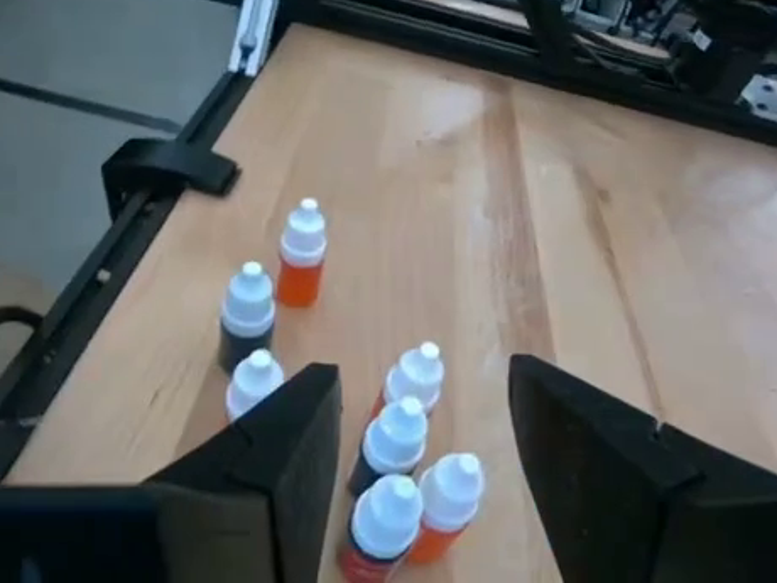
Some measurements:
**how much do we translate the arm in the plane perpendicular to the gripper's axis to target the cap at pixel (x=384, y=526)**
0.3 inches to the left, then 2.1 inches down

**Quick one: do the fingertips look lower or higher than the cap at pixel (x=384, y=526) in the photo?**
higher

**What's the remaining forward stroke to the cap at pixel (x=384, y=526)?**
0.5 inches

